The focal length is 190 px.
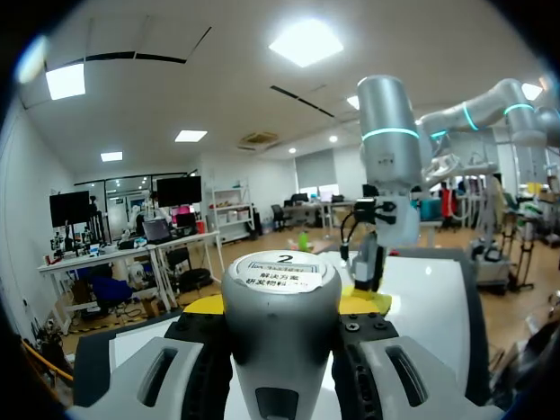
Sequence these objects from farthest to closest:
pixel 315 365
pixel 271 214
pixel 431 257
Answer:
pixel 271 214 > pixel 431 257 > pixel 315 365

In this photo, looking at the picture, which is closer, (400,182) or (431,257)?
(400,182)

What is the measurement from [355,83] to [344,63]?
542 millimetres

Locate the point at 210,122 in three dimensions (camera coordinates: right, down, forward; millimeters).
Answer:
(-1328, -1671, 3205)

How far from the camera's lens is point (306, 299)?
0.202 ft

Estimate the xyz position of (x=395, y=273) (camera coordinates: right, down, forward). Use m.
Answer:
(0.362, 0.198, 0.492)

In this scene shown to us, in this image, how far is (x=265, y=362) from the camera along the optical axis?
0.06m

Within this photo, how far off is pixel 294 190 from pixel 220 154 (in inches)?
111.71

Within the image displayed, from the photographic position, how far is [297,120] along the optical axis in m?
3.61

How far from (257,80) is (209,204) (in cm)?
354.7

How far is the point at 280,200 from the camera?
6.30 meters

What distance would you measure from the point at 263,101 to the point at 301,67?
0.97 meters

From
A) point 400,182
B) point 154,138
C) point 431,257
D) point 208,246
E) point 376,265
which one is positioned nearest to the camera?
point 400,182

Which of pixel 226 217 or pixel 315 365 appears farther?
pixel 226 217

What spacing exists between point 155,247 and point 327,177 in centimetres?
517.1

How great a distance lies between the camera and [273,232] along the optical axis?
18.917 ft

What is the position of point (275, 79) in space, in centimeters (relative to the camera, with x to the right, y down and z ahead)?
(-7.3, -177.6, 215.3)

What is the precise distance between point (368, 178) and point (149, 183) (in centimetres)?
619.0

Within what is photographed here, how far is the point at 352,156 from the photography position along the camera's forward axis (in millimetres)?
5187

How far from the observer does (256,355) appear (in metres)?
0.06

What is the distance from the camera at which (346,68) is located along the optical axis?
1.89 m

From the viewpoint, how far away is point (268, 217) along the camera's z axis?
5988 mm

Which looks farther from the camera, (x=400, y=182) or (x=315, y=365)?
(x=400, y=182)
